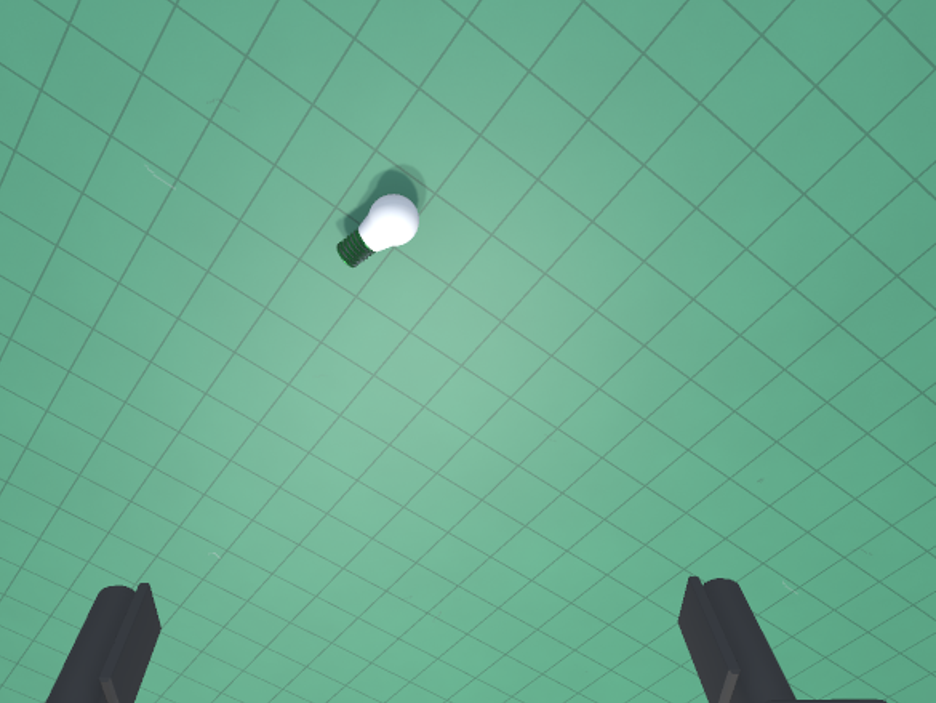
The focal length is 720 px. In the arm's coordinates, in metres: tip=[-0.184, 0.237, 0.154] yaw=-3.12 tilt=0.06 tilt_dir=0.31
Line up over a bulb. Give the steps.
Bulb: pixel (381, 229)
Going straight down, the gripper lands at: (442, 236)
Offset right in the picture ≈ -0.022 m
Offset up in the picture ≈ 0.010 m
Picture right, in the arm's axes = (cos(yaw), sin(yaw)) = (cos(-3.12), sin(-3.12)) = (-1.000, -0.022)
Picture up, in the arm's axes = (-sin(yaw), cos(yaw)) = (0.022, -1.000)
Move = offset right × picture right + offset up × picture up = -0.022 × (-1.000, -0.022) + 0.010 × (0.022, -1.000) = (0.022, -0.010) m
Target = tip + move = (-0.184, 0.237) + (0.022, -0.010) = (-0.162, 0.227) m
Length of the move = √(0.022² + (-0.010)²) = 0.024 m
Lined up before moving (within 0.02 m)? 0.024 ≥ 0.02, so no
